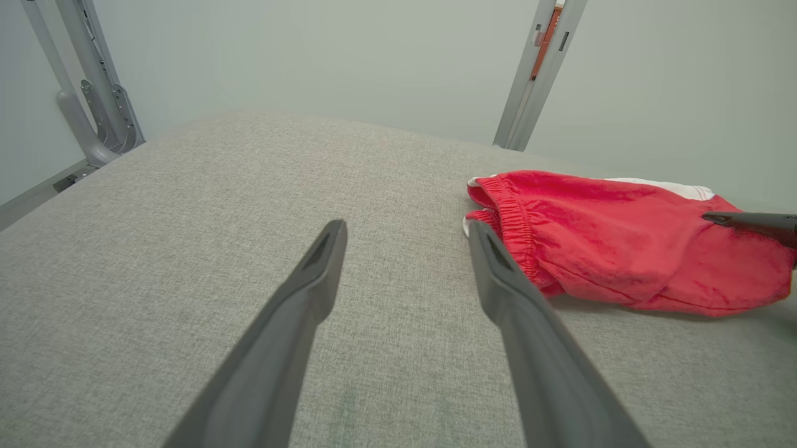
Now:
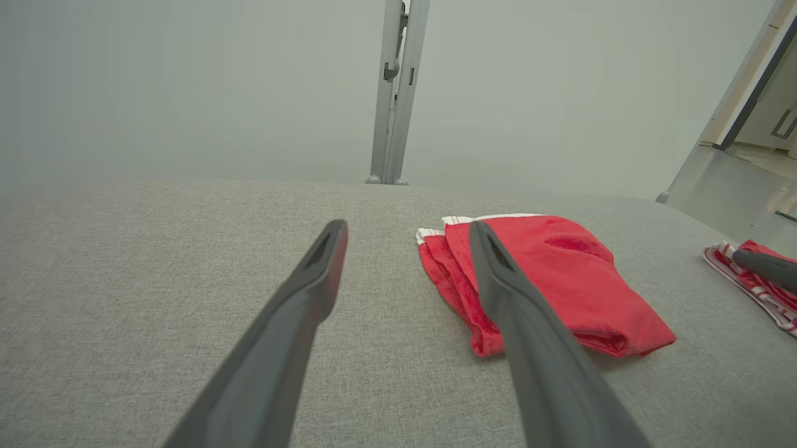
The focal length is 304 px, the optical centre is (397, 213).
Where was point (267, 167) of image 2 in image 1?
[395, 123]
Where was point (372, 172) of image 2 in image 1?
[495, 141]
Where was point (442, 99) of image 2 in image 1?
[593, 70]
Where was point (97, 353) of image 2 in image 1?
[302, 247]
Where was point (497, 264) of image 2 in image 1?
on the gripper
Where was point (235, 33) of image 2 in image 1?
out of view
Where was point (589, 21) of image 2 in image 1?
out of view
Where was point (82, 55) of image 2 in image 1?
[259, 1]
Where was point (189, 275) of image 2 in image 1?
[364, 201]
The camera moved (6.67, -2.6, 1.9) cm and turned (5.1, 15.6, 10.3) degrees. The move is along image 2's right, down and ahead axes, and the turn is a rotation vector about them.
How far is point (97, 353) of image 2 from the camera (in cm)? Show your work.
Match in image 1: (302, 247)
Lens distortion: too large to triangulate
Estimated depth ≈ 18.2 cm
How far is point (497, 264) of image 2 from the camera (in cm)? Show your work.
Match in image 1: it moves with the camera, so can't triangulate
Estimated depth ≈ 9.1 cm
